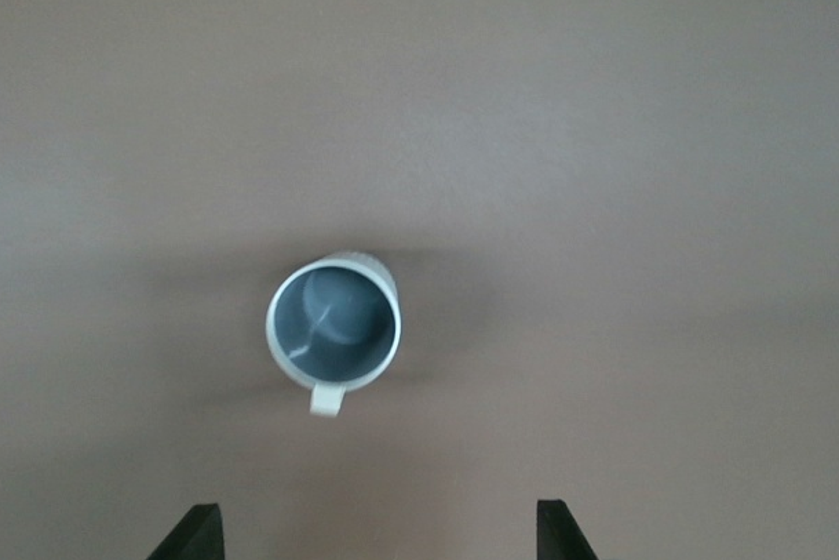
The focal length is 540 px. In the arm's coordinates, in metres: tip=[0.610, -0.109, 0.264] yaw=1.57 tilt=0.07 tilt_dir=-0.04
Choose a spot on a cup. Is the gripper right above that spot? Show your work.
Cup: pixel (334, 313)
Going straight down, the gripper lands at: (399, 328)
Offset right in the picture ≈ -0.052 m
Offset up in the picture ≈ 0.013 m
Picture right, in the arm's axes = (cos(yaw), sin(yaw)) = (cos(1.57), sin(1.57)) = (0.001, 1.000)
Picture up, in the arm's axes = (-sin(yaw), cos(yaw)) = (-1.000, 0.001)
Move = offset right * picture right + offset up * picture up = -0.052 * (0.001, 1.000) + 0.013 * (-1.000, 0.001) = (-0.013, -0.052) m
Target = tip + move = (0.610, -0.109) + (-0.013, -0.052) = (0.597, -0.161) m
Distance to move = sqrt((-0.013)^2 + (-0.052)^2) = 0.054 m
Lined up (within 0.02 m)? 0.054 >= 0.02, so no
